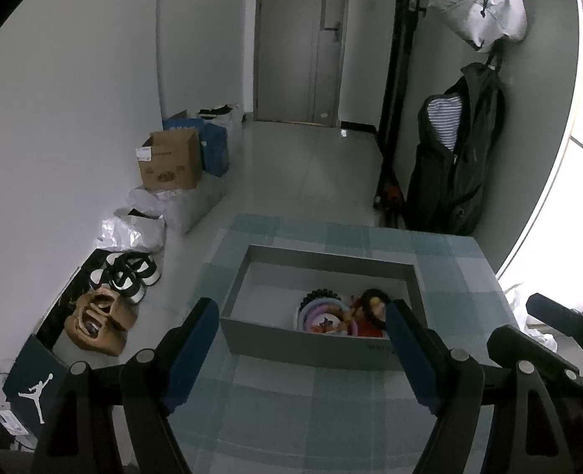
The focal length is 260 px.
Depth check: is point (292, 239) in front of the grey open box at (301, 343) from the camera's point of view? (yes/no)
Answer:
no
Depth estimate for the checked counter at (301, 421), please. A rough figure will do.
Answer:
182 millimetres
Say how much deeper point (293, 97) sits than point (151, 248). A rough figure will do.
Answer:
1331 millimetres
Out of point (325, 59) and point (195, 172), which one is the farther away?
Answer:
point (325, 59)
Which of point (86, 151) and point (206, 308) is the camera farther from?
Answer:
point (86, 151)
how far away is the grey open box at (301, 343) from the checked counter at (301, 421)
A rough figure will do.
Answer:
73 millimetres
